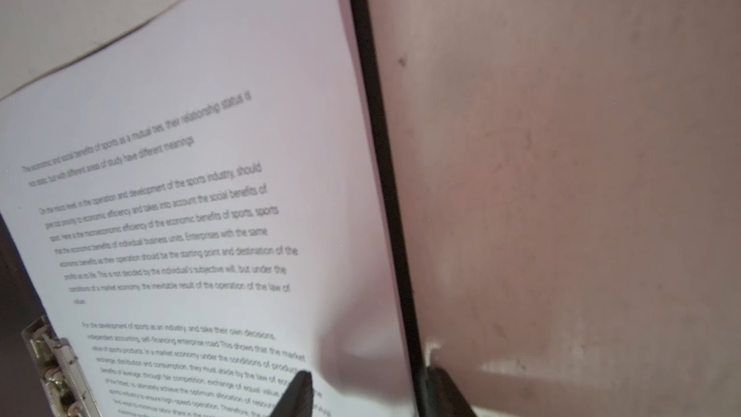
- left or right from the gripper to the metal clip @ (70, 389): Left
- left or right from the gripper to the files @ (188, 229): Left
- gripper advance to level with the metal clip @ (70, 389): 5.4 centimetres
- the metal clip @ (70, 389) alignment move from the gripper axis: Left 17.6 centimetres; down 7.7 centimetres
